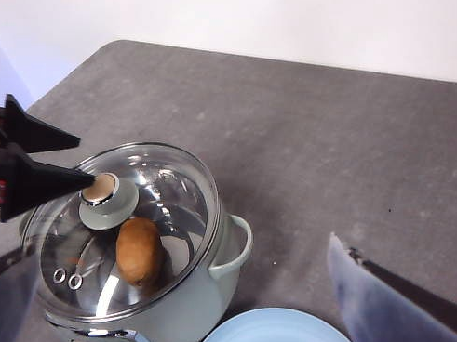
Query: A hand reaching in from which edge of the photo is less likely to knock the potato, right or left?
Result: right
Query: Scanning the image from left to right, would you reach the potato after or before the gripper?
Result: before
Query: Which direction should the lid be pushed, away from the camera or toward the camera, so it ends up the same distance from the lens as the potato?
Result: away from the camera
